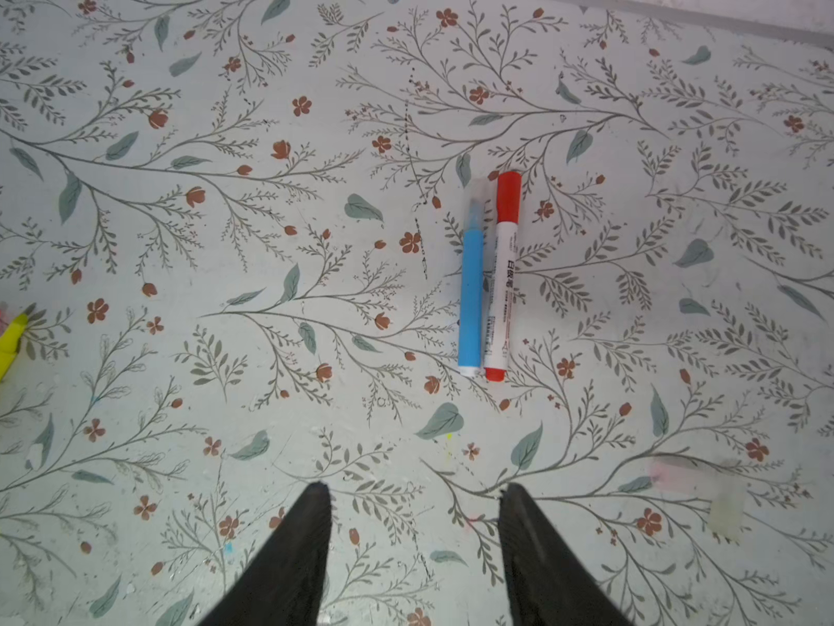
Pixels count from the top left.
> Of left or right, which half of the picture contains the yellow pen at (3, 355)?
left
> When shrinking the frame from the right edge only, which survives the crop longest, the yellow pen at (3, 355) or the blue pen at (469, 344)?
the yellow pen
